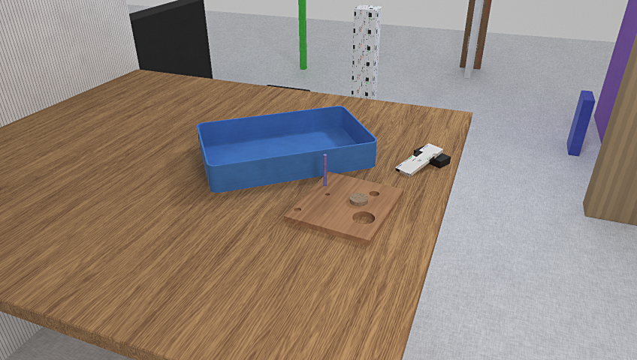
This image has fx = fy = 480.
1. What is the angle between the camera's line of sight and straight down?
60 degrees
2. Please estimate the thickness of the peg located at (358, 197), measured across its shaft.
3.5cm
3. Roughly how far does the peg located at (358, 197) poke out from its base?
0.9cm
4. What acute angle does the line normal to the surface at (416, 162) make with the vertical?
12 degrees
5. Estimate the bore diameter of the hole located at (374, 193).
2.0cm
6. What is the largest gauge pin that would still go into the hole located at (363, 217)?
4.1cm
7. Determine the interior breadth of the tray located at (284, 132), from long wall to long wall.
22.0cm
